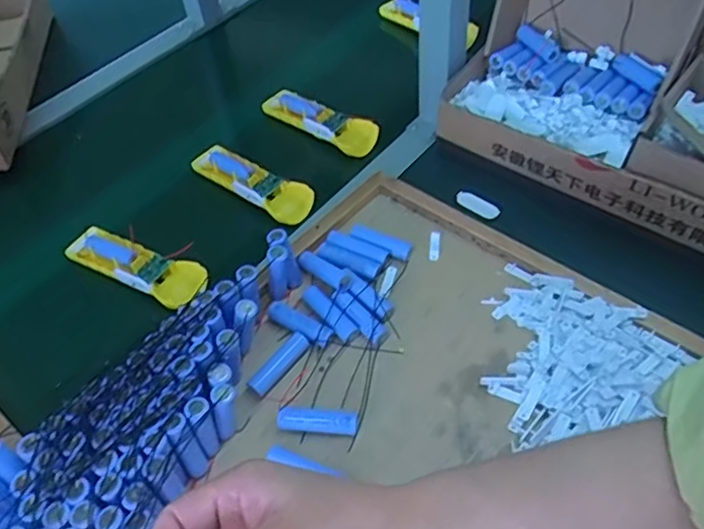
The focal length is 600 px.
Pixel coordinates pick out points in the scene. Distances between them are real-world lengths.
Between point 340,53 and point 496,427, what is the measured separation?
2.318 feet

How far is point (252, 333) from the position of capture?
1.779 ft

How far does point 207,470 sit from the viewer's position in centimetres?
47.7

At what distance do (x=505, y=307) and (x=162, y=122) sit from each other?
0.697 metres

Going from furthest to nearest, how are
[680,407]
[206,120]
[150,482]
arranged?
[206,120] > [150,482] > [680,407]

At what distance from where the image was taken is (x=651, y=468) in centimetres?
32.3

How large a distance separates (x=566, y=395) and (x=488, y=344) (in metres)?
0.081

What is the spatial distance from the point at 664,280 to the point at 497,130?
229 millimetres

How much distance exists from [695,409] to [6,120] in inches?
30.79

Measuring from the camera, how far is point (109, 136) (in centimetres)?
97.9

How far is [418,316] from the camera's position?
572mm

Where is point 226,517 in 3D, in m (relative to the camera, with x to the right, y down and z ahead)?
(-0.057, 0.114, 0.273)

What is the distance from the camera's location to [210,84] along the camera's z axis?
100.5 cm

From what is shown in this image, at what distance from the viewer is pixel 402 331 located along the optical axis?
55.7 centimetres

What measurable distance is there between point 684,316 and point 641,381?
0.622ft

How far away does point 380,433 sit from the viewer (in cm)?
49.4

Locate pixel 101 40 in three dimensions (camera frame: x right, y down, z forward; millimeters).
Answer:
(-394, -352, 948)

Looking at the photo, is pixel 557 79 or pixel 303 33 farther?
pixel 303 33

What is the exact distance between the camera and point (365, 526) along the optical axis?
0.846 ft

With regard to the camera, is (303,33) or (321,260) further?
(303,33)

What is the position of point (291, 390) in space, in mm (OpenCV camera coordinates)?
(-53, 108, 520)

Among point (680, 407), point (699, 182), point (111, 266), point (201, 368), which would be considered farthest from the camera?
point (111, 266)

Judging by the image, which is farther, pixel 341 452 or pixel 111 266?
pixel 111 266
